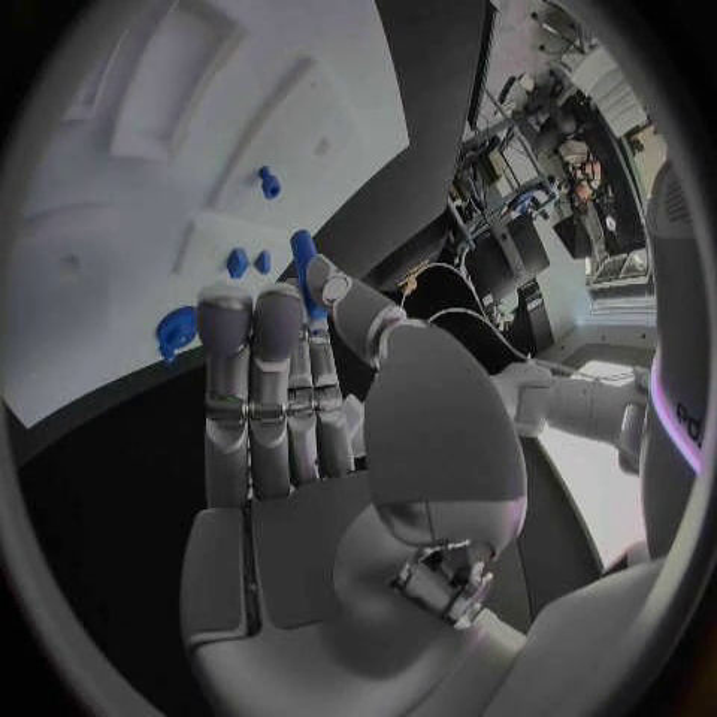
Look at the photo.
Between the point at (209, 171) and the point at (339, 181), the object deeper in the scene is the point at (339, 181).
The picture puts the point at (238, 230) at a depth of 16 centimetres.
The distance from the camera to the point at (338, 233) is 31 centimetres.
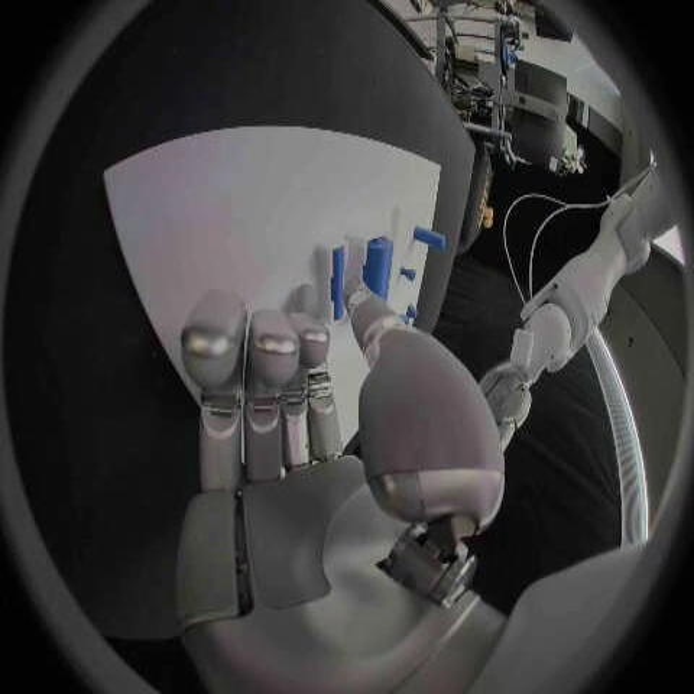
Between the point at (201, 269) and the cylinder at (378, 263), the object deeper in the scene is the cylinder at (378, 263).
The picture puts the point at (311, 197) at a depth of 11 centimetres.
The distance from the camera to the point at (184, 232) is 7 centimetres.
